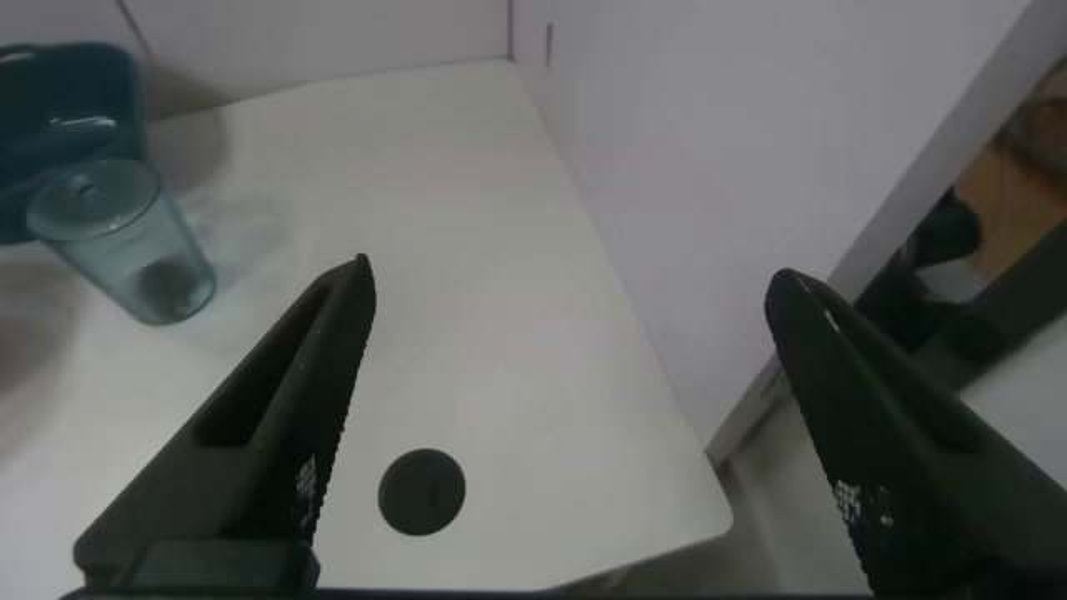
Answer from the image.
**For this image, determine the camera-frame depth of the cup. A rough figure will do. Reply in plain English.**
Approximately 362 mm.

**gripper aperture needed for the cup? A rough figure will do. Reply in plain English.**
77 mm or so.

